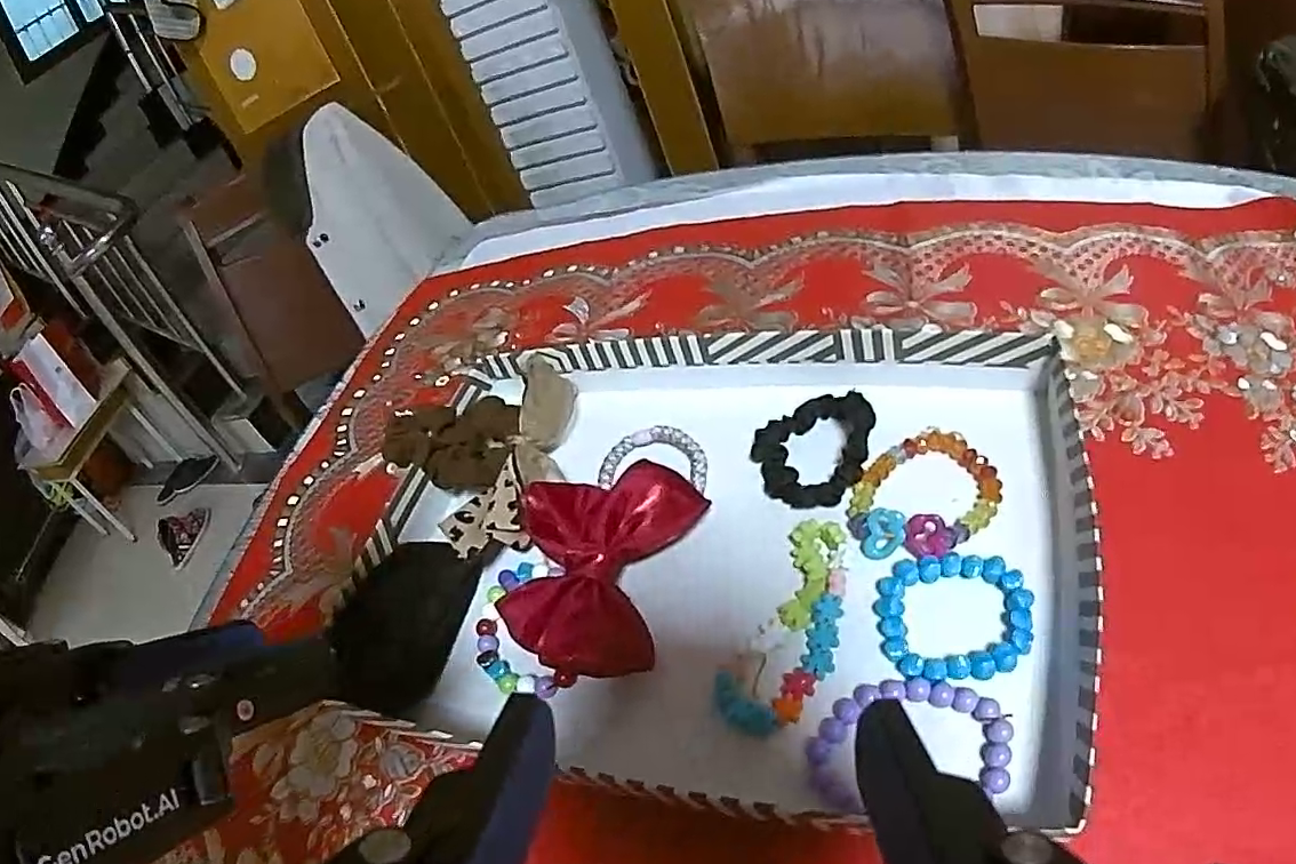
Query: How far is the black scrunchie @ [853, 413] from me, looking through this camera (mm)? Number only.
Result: 315
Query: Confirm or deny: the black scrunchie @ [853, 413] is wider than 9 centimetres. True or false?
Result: false
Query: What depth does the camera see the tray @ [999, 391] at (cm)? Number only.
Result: 32.6
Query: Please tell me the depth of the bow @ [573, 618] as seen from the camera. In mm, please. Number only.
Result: 285
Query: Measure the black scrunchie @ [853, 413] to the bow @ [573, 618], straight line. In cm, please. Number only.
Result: 15.6
